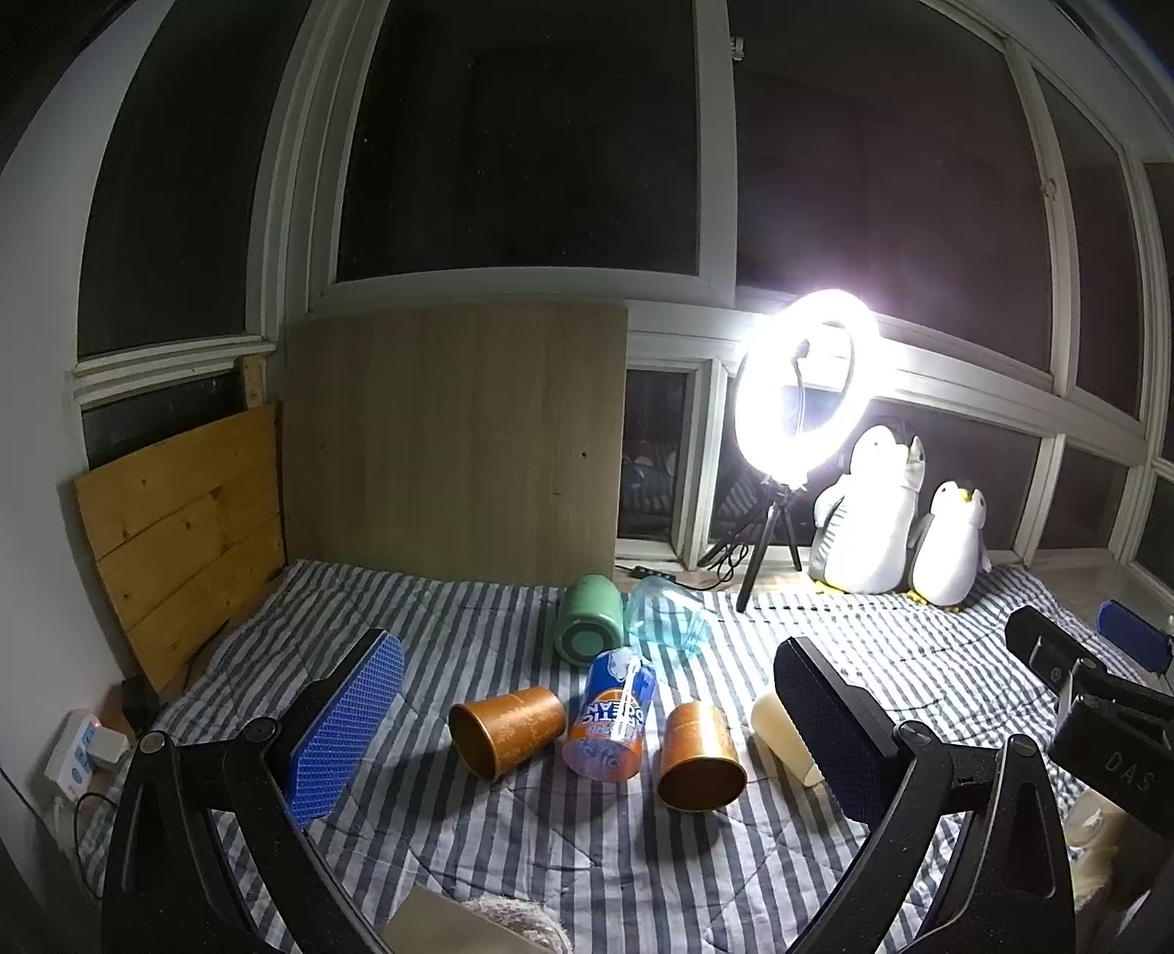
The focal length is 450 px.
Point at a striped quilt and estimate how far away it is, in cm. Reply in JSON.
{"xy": [514, 845], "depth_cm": 27.3}
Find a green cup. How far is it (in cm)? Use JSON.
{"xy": [589, 632], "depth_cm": 47.9}
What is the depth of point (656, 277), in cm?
58.9
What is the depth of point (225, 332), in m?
0.536
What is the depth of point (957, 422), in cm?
66.8
